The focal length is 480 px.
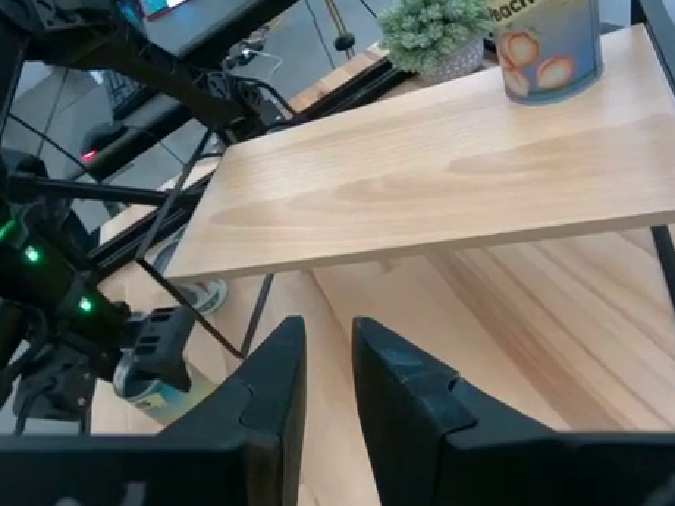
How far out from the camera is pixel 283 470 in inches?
2.40

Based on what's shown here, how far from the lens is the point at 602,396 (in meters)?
0.361

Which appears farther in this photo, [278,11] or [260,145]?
[278,11]

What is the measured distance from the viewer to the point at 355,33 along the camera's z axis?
4.838ft

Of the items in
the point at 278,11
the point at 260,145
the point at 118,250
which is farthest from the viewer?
the point at 278,11

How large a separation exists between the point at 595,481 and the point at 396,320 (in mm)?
442

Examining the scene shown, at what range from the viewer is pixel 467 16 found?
0.619 m

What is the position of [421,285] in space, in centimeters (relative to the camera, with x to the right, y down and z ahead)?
(8.4, 3.3, 49.3)

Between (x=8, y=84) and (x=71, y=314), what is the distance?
18.8 centimetres

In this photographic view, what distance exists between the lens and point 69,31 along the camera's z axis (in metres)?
0.410

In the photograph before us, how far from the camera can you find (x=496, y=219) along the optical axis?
315 mm

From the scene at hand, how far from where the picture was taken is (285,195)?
434 mm

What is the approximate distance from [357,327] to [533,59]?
0.321 m

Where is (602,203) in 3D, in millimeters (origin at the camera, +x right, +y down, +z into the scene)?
(152, -29, 291)

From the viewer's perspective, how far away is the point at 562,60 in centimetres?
34.5

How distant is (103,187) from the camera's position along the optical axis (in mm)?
688

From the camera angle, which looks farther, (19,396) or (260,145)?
(260,145)

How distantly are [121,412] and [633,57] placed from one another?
0.606 metres

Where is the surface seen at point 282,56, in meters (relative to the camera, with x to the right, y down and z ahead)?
(-0.359, -1.268, 3.039)

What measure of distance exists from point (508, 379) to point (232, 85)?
51.8cm

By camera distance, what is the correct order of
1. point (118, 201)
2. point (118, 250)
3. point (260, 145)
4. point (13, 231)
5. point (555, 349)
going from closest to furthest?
1. point (13, 231)
2. point (555, 349)
3. point (260, 145)
4. point (118, 201)
5. point (118, 250)

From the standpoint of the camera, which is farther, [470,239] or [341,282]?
[341,282]

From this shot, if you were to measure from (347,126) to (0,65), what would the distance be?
0.981ft
